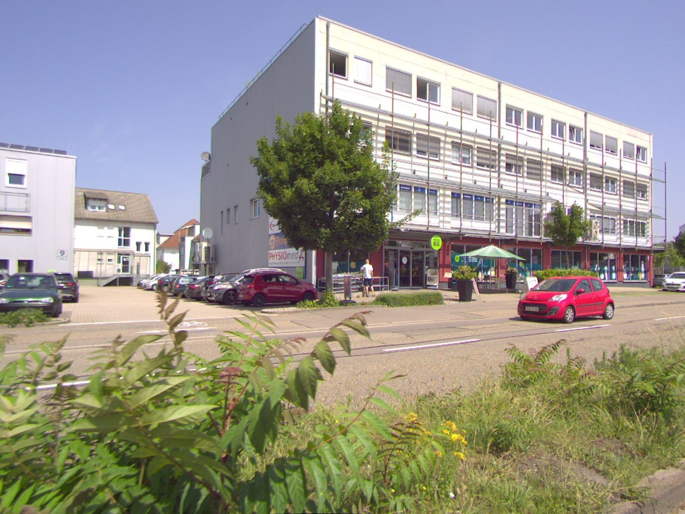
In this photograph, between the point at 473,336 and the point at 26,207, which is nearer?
the point at 473,336

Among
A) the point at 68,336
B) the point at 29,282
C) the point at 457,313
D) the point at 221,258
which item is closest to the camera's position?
the point at 68,336

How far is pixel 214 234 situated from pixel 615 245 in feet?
118

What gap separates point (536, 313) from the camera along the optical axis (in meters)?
14.4

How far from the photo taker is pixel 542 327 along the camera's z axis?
38.0 ft

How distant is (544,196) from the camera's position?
31769 mm

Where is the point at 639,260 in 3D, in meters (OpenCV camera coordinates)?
(28.12, 0.35, 41.52)

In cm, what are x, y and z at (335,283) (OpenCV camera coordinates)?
(-37, 134, 2213)

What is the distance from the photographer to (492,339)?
9468 mm

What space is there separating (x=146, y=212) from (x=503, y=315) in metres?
47.7

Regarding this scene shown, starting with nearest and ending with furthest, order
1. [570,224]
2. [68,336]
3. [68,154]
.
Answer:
1. [68,336]
2. [570,224]
3. [68,154]

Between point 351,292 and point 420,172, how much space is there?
950 cm

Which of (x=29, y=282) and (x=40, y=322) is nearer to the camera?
(x=40, y=322)

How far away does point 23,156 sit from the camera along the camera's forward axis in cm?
2630

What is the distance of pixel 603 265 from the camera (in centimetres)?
3801

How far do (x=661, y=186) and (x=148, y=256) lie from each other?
54.7 meters

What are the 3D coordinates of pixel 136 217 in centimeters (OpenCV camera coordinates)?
(-2479, -451, 4958)

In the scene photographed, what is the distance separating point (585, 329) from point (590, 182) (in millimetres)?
30651

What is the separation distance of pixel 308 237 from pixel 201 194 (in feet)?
97.7

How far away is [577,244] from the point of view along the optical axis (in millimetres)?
35718

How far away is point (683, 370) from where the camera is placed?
462 centimetres

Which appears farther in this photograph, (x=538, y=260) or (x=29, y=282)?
(x=538, y=260)

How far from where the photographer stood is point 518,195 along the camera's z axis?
2965 cm
